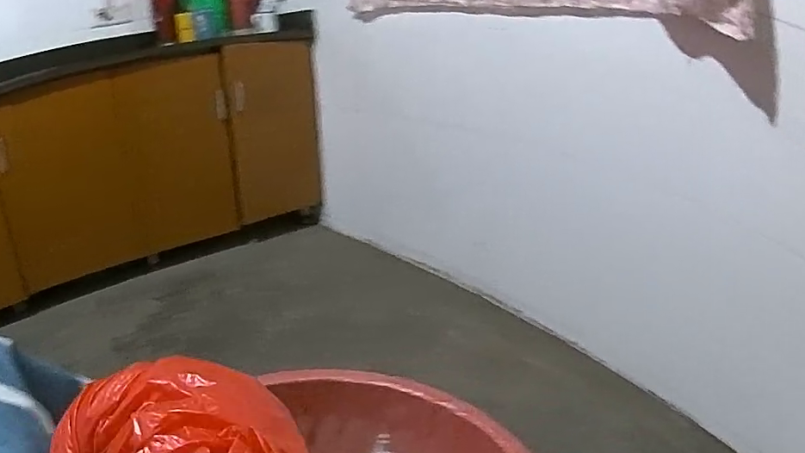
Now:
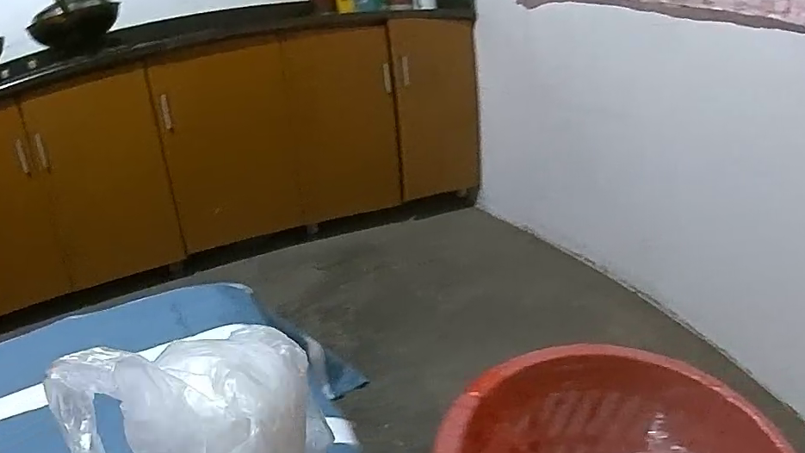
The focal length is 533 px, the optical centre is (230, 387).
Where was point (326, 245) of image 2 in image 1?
[165, 275]
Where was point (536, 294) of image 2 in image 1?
[372, 307]
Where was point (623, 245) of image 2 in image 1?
[464, 249]
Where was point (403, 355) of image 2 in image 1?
hidden
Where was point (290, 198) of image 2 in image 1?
[127, 231]
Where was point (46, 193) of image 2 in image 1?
out of view
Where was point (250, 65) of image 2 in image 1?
[83, 102]
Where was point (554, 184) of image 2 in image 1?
[393, 196]
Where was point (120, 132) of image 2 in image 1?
out of view
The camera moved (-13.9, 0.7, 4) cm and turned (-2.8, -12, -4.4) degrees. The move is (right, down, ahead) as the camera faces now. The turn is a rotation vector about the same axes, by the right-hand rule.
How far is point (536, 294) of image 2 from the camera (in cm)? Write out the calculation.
Same point in image 1: (372, 307)
Lens distortion: too large to triangulate
Depth ≈ 128.7 cm
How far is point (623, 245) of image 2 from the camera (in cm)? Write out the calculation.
Same point in image 1: (464, 249)
Lens distortion: too large to triangulate
Depth ≈ 119.8 cm
